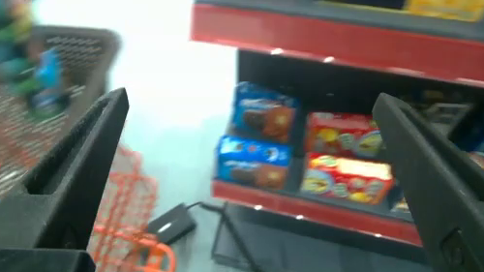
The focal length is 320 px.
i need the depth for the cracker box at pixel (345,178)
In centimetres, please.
Maybe 57.5 centimetres.
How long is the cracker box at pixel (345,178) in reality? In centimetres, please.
About 15.1 centimetres, I think.
